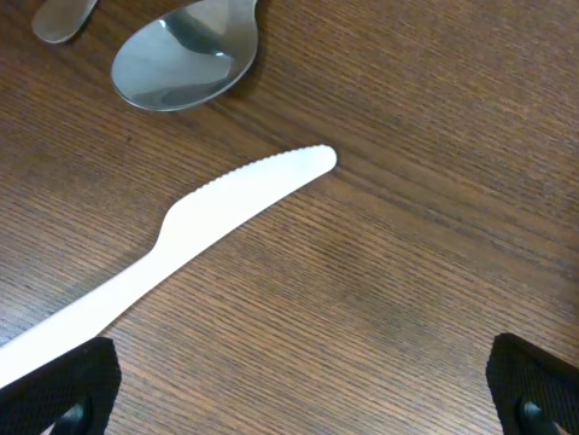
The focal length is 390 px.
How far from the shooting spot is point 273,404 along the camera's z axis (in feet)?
0.52

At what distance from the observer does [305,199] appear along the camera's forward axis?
0.16 m

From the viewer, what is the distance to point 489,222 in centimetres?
15.8

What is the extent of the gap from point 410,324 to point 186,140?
0.12 meters

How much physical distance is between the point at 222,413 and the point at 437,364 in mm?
89

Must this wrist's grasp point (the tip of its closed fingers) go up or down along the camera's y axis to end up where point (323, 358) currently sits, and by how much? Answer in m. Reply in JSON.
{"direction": "down", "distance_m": 0.023}

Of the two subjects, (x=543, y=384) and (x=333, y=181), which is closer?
(x=543, y=384)

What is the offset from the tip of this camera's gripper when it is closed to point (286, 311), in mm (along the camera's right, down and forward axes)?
(-4, 4, 65)

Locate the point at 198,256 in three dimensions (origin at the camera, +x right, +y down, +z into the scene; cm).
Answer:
(-3.7, 1.6, 16.3)

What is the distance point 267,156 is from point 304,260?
1.80 inches

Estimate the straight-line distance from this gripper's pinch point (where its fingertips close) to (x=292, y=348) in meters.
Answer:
0.07

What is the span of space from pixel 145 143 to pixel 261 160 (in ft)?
0.16

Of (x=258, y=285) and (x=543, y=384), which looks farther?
(x=258, y=285)

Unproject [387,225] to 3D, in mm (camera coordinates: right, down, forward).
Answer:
(41, 3, 160)

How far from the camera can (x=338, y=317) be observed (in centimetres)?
15.9

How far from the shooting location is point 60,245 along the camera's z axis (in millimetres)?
167

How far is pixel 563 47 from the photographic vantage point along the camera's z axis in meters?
0.16

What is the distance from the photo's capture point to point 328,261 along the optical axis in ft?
0.53

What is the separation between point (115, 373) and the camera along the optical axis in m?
0.10

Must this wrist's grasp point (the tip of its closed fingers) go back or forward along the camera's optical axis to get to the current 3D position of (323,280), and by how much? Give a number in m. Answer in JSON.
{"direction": "forward", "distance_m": 0.065}

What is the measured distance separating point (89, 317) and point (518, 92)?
0.660 ft

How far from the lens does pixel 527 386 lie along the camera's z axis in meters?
0.08

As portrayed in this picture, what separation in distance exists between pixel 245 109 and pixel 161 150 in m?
0.04

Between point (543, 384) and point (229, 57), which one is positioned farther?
point (229, 57)

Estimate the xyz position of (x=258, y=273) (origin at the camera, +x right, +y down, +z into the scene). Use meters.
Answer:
(-0.012, 0.023, 0.162)
